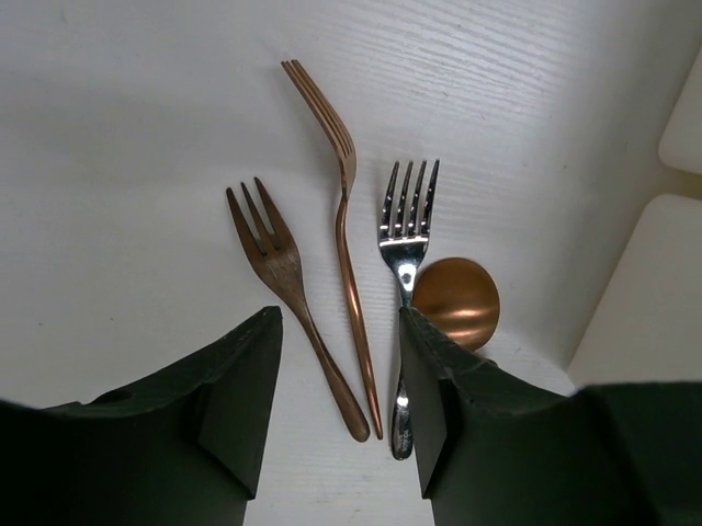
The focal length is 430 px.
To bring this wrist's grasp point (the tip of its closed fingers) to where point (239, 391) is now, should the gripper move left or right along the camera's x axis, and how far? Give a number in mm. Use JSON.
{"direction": "left", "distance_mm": 20}

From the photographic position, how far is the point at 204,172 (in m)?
0.20

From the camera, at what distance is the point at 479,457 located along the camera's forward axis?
0.187ft

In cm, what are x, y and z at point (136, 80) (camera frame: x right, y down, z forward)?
(-9.1, -7.9, 17.8)

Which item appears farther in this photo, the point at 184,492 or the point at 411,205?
the point at 411,205

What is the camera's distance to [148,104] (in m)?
0.18

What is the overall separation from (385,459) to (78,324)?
19.6cm

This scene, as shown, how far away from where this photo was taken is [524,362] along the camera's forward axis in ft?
0.87

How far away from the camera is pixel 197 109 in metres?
0.19

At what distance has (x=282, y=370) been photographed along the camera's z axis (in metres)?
0.24

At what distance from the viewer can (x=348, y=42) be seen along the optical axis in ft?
0.61

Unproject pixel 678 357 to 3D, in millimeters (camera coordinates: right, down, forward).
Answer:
(148, 40, 194)

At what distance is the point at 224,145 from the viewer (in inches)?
7.59

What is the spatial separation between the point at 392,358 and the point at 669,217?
161 mm

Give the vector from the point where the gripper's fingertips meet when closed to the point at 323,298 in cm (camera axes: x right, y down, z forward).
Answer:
(-1.1, -0.1, 7.8)

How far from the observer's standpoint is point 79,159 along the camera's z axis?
0.19m

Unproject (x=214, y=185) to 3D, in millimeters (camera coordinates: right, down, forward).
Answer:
(-65, -39, 199)

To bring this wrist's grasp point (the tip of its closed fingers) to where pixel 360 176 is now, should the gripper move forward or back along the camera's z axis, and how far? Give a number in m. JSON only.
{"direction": "forward", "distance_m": 0.058}

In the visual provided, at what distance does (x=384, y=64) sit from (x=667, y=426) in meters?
0.19

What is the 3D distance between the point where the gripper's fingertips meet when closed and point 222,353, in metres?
0.06

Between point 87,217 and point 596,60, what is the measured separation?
0.25m

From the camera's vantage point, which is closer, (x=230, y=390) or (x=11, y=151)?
(x=230, y=390)

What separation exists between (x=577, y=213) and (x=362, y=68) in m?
0.14

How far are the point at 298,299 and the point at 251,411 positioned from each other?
0.381 ft

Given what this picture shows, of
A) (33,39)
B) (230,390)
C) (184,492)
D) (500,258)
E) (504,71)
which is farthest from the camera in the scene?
(500,258)

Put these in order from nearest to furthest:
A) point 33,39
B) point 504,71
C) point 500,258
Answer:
point 33,39 → point 504,71 → point 500,258

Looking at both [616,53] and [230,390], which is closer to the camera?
[230,390]
